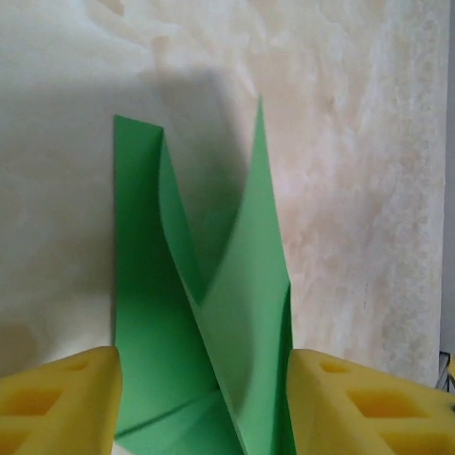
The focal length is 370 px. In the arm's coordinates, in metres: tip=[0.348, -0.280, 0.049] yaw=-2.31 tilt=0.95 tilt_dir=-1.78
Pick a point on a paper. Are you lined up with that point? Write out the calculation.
Paper: pixel (179, 409)
Going straight down, the gripper lands at: (122, 339)
Gap right in the image ≈ 0.025 m
Gap up in the image ≈ -0.032 m
Image right, in the arm's axes = (cos(yaw), sin(yaw)) = (cos(-2.31), sin(-2.31)) = (-0.674, -0.739)
Image up, in the arm's axes = (-sin(yaw), cos(yaw)) = (0.739, -0.674)
Move = gap right · image right + gap up · image up = 0.025 · (-0.674, -0.739) + (-0.032) · (0.739, -0.674) = (-0.040, 0.003) m
Goal = tip + move = (0.348, -0.280) + (-0.040, 0.003) = (0.308, -0.277) m
Length of the move = √((-0.040)² + 0.003²) = 0.040 m
Lined up (within 0.02 m)? 0.040 ≥ 0.02, so no
